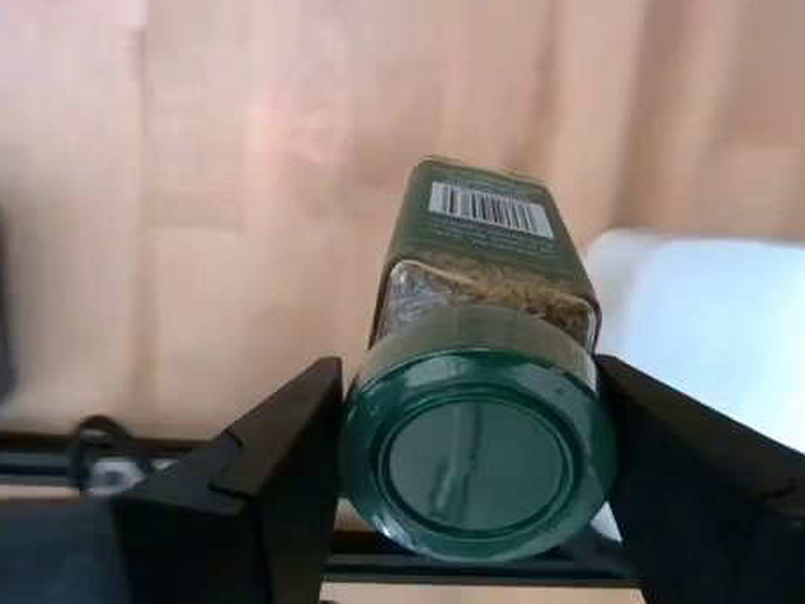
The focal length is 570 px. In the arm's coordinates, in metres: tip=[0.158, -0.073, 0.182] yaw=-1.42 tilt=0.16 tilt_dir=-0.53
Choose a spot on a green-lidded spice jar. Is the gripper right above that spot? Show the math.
Green-lidded spice jar: at (481, 438)
Going straight down, the gripper lands at: (461, 392)
Error right in the picture ≈ -0.002 m
Error up in the picture ≈ 0.003 m
Picture right, in the arm's axes = (cos(yaw), sin(yaw)) = (cos(-1.42), sin(-1.42)) = (0.150, -0.989)
Picture up, in the arm's axes = (-sin(yaw), cos(yaw)) = (0.989, 0.150)
Move = error right × picture right + error up × picture up = -0.002 × (0.150, -0.989) + 0.003 × (0.989, 0.150) = (0.003, 0.002) m
Goal = tip + move = (0.158, -0.073) + (0.003, 0.002) = (0.161, -0.071) m
Distance to move = √(0.003² + 0.002²) = 0.004 m
Lined up (within 0.02 m)? 0.004 < 0.02, so yes
